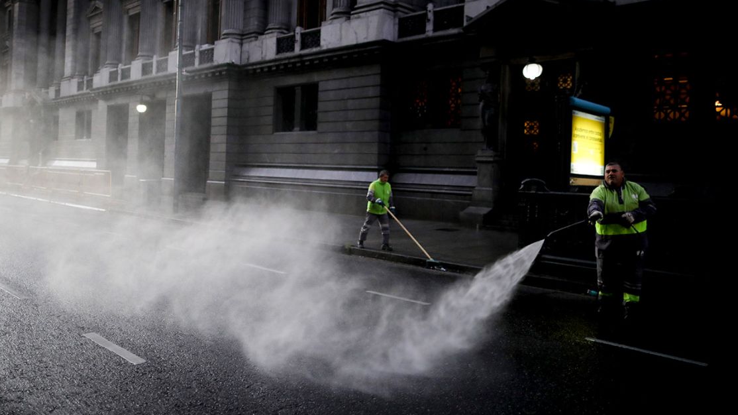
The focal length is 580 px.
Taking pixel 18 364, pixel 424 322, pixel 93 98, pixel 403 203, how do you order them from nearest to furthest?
pixel 18 364 → pixel 424 322 → pixel 403 203 → pixel 93 98

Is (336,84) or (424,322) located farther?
(336,84)

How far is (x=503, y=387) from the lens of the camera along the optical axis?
15.0ft

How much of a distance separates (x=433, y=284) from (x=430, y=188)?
1047cm

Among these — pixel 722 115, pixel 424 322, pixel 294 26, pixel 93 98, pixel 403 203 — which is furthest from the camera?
pixel 93 98

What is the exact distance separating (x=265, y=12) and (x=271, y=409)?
24612 millimetres

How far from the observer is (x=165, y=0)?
1263 inches

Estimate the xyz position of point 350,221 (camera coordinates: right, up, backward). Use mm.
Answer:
(-614, -465, -18909)

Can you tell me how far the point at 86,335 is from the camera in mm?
5733

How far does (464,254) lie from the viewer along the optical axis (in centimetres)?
1185

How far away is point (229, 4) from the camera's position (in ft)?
86.1

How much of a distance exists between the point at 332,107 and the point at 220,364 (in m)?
18.4

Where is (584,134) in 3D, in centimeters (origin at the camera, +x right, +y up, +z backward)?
(405, 137, -1088)

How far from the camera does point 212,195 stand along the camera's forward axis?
1052 inches

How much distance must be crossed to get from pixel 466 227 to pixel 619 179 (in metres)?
10.9

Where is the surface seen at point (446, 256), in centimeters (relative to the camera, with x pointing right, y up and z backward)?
(154, -99, -1156)

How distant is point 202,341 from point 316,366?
4.53 ft

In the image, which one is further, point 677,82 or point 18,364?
point 677,82

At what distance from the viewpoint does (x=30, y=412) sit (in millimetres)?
3901

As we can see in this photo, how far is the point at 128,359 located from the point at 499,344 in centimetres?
348

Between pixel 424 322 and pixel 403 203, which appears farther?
pixel 403 203

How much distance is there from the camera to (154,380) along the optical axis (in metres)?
4.53

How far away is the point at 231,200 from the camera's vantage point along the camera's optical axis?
85.2ft
